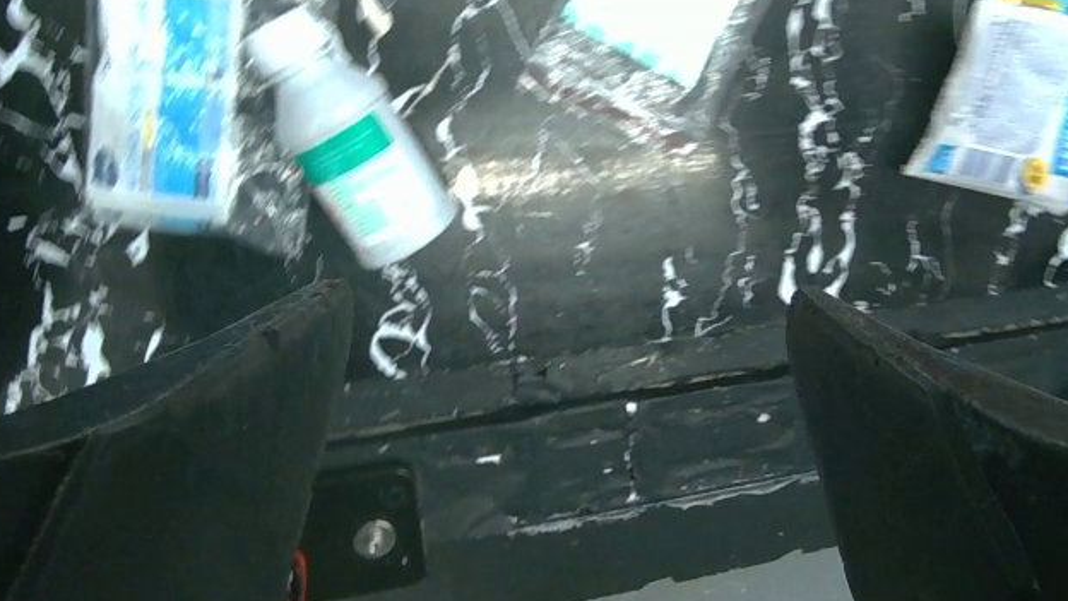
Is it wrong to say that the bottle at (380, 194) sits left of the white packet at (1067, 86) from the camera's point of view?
no
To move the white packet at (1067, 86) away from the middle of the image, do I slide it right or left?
right
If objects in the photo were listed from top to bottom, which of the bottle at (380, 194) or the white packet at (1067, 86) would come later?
the bottle
